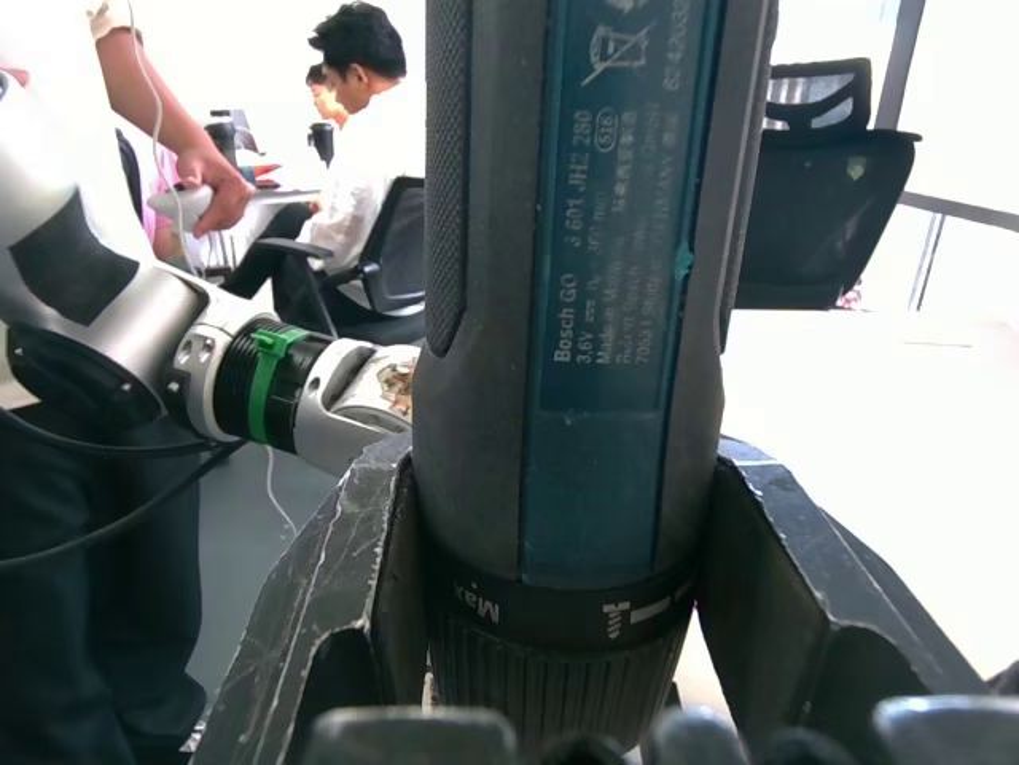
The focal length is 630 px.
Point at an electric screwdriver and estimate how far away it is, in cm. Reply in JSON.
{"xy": [596, 123], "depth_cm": 5.6}
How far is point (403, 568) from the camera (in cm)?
6.7
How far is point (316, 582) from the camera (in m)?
0.06
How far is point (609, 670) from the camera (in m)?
0.07
